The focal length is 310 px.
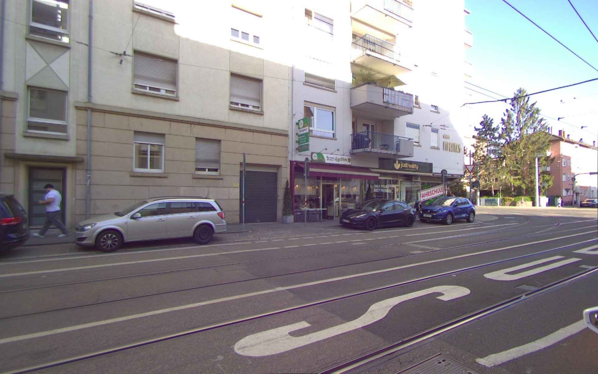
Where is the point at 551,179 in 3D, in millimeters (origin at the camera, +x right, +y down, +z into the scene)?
(47609, -1734, 58277)

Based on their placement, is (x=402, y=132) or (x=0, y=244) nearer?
(x=0, y=244)

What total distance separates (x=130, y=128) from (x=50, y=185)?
11.4 ft

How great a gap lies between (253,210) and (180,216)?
20.6ft

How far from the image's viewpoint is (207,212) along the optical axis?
34.1 feet

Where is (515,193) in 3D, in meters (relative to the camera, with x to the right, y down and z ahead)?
(41.01, 0.80, 58.55)

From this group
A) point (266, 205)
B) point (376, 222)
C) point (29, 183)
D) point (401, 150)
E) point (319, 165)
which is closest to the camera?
point (29, 183)

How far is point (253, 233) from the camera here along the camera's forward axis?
1205 centimetres

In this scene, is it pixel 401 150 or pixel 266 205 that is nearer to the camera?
pixel 266 205

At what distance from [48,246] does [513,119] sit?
216 ft

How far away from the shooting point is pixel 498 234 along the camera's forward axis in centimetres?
1151

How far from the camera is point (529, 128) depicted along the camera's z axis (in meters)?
53.0

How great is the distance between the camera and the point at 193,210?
1015 centimetres

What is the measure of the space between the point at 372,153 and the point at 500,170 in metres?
58.6

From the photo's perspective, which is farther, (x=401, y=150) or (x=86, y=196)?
(x=401, y=150)

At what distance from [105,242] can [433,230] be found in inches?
467

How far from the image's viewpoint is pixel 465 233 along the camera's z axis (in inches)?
465

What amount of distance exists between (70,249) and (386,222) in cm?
1272

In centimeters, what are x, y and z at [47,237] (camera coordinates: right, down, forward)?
(-814, 150, 983)

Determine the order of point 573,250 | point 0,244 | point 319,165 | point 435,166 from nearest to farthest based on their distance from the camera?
point 0,244 → point 573,250 → point 319,165 → point 435,166

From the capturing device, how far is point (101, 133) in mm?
11953

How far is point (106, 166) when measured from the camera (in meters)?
12.1

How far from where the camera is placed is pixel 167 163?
1329 cm
